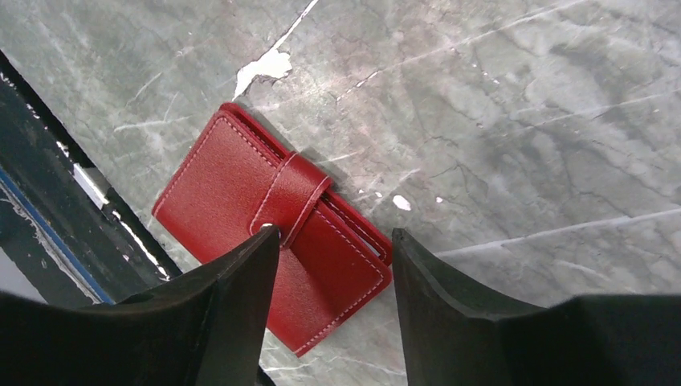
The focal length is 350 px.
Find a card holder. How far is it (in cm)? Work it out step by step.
Position in the image: (246, 185)
Edges: (192, 149), (357, 310)
Apparent span = √((357 - 192)² + (310 - 149)²) = 231 px
Physical span ≈ 10.8 cm
Depth = focal length · physical span / apparent span = 350 · 10.8 / 231 = 16.4 cm
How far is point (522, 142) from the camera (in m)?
0.126
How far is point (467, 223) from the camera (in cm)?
14.2
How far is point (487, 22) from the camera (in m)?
0.119
